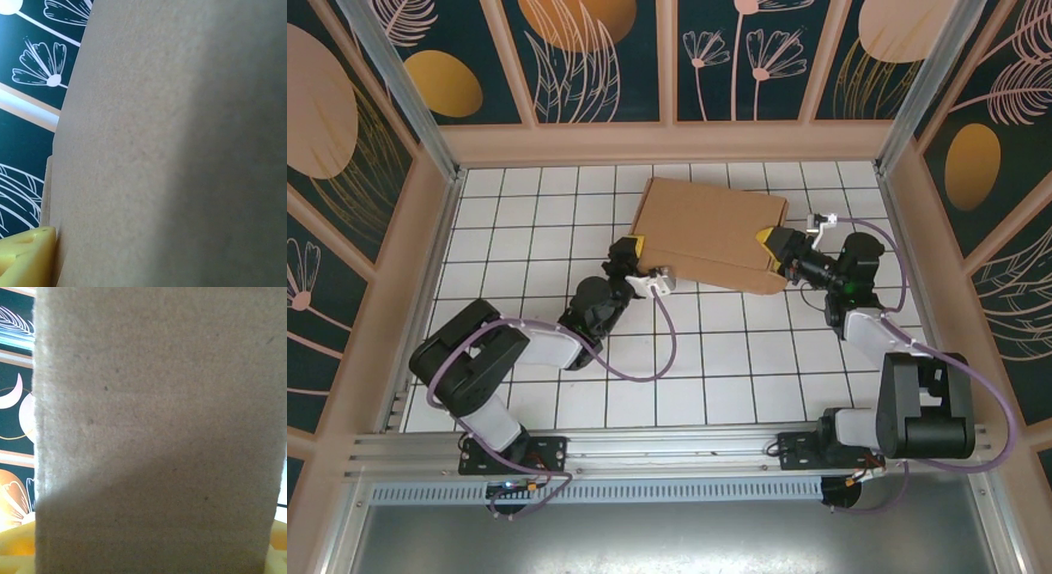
What's the camera's distance to point (x=24, y=2)? ~46.7 cm
Estimate the true distance between point (x=33, y=263) and point (x=34, y=177). ~45.1 cm
I want the one farther from the camera, point (x=40, y=81) or point (x=33, y=263). Point (x=40, y=81)
